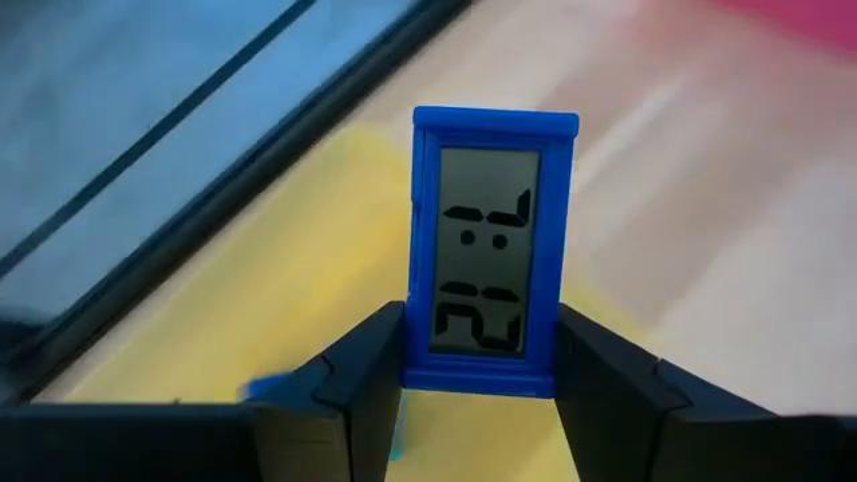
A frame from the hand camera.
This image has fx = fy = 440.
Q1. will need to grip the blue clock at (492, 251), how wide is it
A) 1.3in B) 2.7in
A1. A)

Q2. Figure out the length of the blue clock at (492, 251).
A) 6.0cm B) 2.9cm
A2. A)

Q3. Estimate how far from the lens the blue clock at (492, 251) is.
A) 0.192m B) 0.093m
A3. B)

